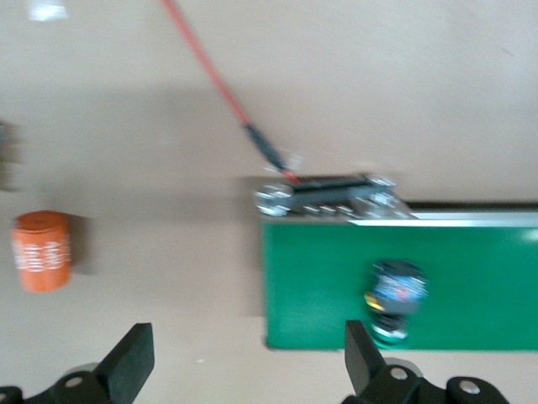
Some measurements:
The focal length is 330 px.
the green-capped button at pixel x=393, y=300 offset from gripper (L/R) - right: 12.4 centimetres
approach-axis distance from the gripper tips to the orange cylinder at pixel x=42, y=252 - 17.1 centimetres
the orange cylinder at pixel x=42, y=252 left-right relation to gripper - left
TCP to the green-capped button at pixel x=393, y=300 along tool axis - 13.4 centimetres
